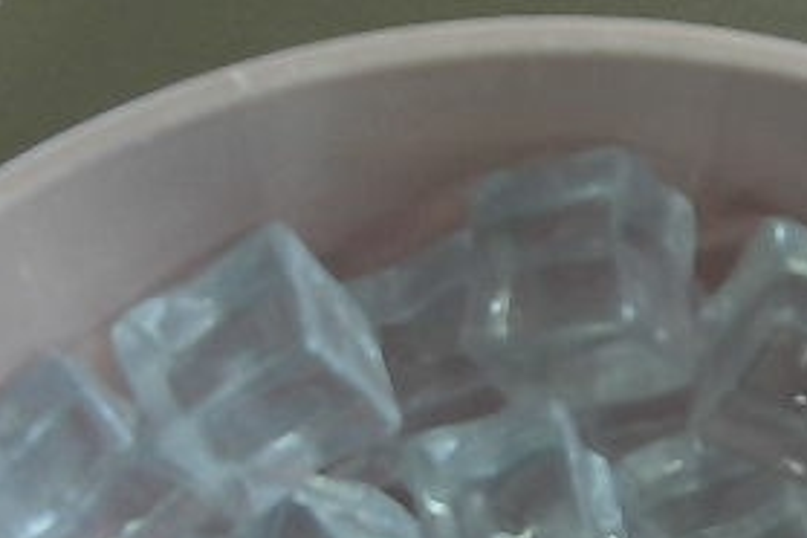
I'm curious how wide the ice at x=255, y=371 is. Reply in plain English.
The width across the ice at x=255, y=371 works out to 1.1 inches.
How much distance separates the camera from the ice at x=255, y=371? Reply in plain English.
The ice at x=255, y=371 has a depth from the camera of 6.0 inches.
